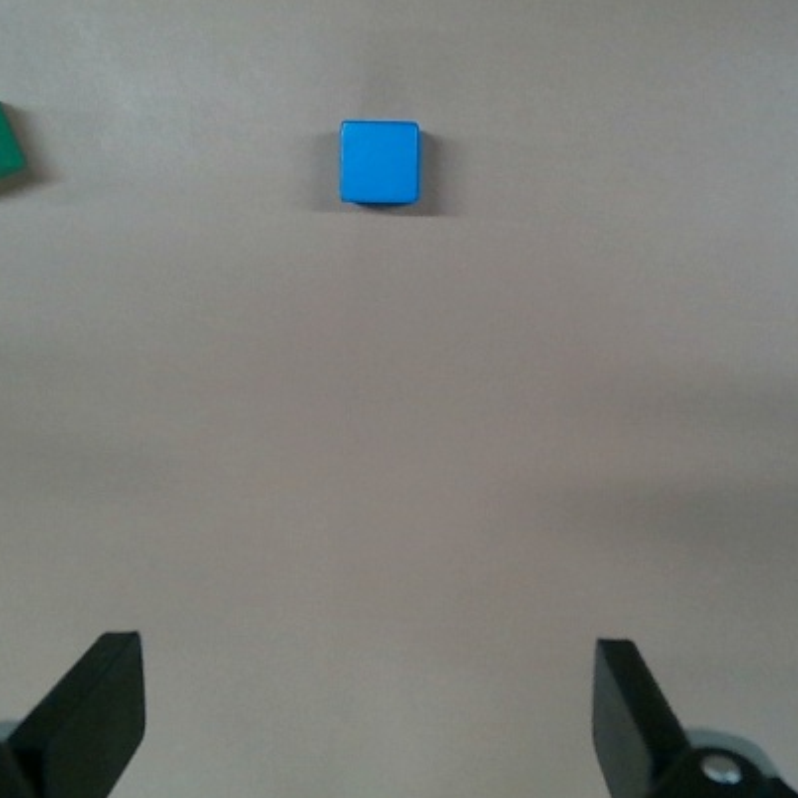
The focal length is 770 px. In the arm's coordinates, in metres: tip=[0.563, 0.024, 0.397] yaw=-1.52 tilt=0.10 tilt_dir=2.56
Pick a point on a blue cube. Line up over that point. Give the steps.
Blue cube: pixel (382, 163)
Where the gripper would land: (438, 352)
Offset right in the image ≈ -0.032 m
Offset up in the image ≈ 0.129 m
Image right, in the arm's axes = (cos(yaw), sin(yaw)) = (cos(-1.52), sin(-1.52)) = (0.051, -0.999)
Image up, in the arm's axes = (-sin(yaw), cos(yaw)) = (0.999, 0.051)
Move = offset right × image right + offset up × image up = -0.032 × (0.051, -0.999) + 0.129 × (0.999, 0.051) = (0.127, 0.039) m
Target = tip + move = (0.563, 0.024) + (0.127, 0.039) = (0.690, 0.063) m
Distance to move = √(0.127² + 0.039²) = 0.133 m
Lined up to begin with (within 0.02 m)? 0.133 ≥ 0.02, so no
